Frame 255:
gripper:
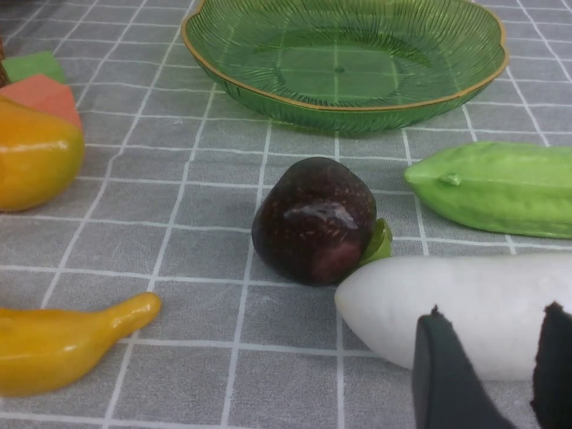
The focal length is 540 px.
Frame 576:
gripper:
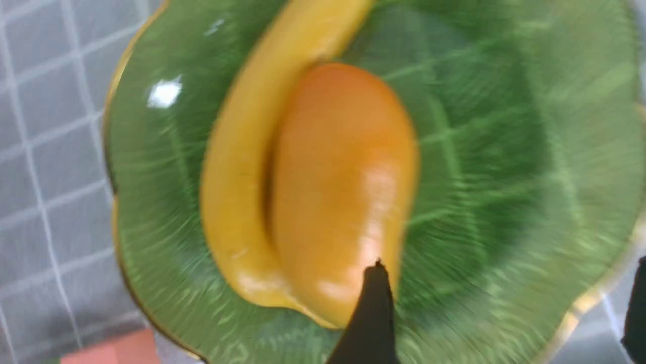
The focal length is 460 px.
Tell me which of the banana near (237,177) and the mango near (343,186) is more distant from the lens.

The banana.

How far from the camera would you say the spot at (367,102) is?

Around 186 mm.

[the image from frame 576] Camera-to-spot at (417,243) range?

Around 235 mm.

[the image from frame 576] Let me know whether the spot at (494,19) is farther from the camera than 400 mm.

Nope.

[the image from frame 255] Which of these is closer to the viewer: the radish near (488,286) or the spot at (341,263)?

The radish near (488,286).

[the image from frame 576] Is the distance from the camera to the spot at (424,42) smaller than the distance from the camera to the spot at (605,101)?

Nope.

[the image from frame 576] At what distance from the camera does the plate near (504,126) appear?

Around 225 mm.

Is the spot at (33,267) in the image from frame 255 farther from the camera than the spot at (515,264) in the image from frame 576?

Yep.

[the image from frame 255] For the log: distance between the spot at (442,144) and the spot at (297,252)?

Around 175 mm.

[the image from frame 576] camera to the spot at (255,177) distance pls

Around 217 mm.

